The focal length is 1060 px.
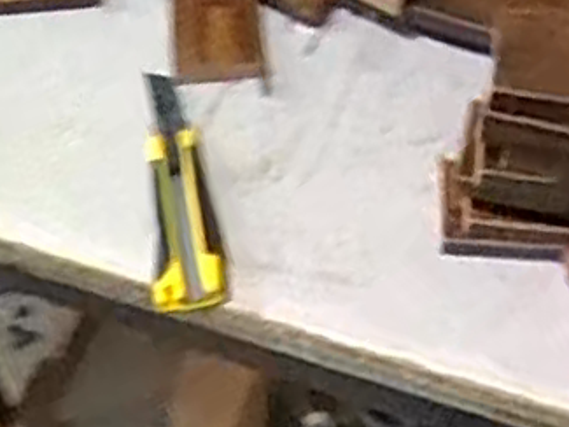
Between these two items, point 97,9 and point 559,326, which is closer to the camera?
point 559,326

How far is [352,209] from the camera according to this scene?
0.647 m

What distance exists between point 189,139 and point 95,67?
0.339 ft

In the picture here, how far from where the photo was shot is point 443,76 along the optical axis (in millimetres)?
710

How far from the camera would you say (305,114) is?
0.694 m

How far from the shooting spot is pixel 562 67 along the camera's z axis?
530mm

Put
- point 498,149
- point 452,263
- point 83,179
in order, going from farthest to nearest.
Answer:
point 83,179, point 452,263, point 498,149

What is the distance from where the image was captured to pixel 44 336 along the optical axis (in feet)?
3.647

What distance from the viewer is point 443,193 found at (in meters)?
0.639

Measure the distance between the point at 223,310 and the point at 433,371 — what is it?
121mm

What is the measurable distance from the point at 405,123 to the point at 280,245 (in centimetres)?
12.9

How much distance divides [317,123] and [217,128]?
0.065m

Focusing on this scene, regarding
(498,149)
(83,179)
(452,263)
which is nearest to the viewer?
(498,149)

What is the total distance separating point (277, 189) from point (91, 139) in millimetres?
138

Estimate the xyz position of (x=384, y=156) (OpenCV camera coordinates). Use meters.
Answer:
(0.063, -0.036, 0.673)

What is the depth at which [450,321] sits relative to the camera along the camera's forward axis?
599 mm

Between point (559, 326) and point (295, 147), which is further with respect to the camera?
point (295, 147)

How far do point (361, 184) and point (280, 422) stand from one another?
0.760 meters

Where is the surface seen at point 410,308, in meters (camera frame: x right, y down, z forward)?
(0.071, 0.054, 0.607)

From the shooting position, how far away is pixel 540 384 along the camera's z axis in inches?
22.46

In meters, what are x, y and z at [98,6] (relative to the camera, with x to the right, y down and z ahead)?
(-0.133, -0.149, 0.750)

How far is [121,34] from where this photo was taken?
73.1cm

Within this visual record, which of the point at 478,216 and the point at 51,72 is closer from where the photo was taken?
the point at 478,216
